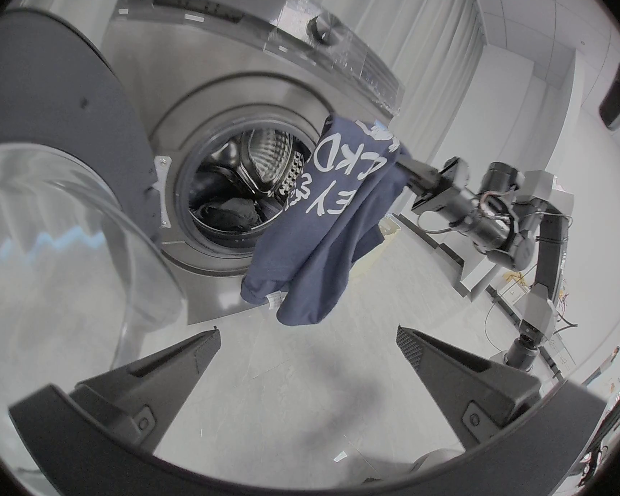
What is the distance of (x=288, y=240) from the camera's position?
237 mm

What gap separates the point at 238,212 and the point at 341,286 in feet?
1.054

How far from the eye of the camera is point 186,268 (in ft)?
1.201

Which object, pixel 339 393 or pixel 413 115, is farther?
pixel 413 115

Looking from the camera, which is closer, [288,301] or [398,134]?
[288,301]

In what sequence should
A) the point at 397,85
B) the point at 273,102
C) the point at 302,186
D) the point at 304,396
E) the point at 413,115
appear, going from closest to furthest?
the point at 302,186, the point at 273,102, the point at 397,85, the point at 304,396, the point at 413,115

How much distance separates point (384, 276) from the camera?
4.059 ft

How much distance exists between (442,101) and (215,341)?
2406 millimetres

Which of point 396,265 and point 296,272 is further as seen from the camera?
point 396,265

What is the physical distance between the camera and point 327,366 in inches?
24.12

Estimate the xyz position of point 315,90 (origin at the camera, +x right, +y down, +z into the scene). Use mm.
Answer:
(12, -275, 263)

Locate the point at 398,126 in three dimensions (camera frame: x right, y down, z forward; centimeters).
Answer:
(72.2, -96.8, 124.4)

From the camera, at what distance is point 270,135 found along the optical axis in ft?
1.861

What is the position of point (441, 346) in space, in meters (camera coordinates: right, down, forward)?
(0.058, 0.044, 0.068)

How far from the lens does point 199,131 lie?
0.222 m

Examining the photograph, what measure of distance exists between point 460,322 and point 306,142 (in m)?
1.643

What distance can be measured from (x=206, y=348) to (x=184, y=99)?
0.292 m

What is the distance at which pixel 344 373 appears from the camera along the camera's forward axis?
2.009 feet

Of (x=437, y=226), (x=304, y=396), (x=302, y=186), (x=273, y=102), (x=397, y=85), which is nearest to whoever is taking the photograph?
(x=302, y=186)

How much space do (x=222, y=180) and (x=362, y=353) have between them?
851 mm

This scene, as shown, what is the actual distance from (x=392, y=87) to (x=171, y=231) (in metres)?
0.580

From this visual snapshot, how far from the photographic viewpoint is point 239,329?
598 millimetres

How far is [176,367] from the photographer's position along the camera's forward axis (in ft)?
0.192
